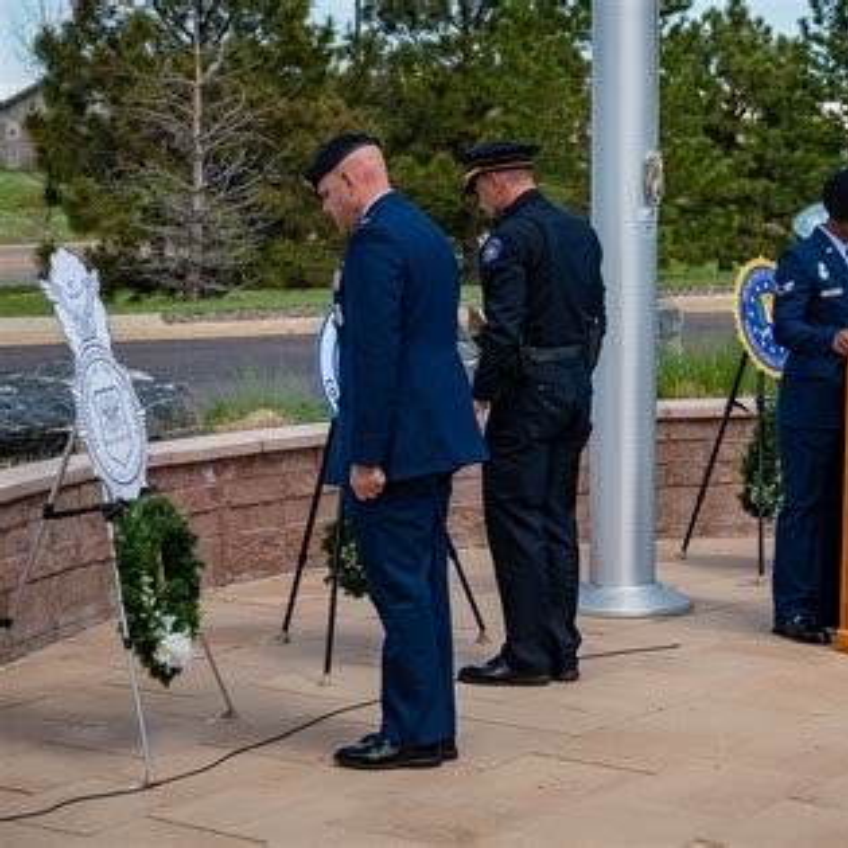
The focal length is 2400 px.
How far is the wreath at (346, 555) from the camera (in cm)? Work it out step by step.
Edges: (332, 521), (351, 597)
Physical size ≈ 32.4 cm
Size in pixels = sqrt((351 - 332)^2 + (597 - 521)^2) = 78 px
Depth = focal length * physical size / size in pixels = 2400 * 32.4 / 78 = 996.9 cm
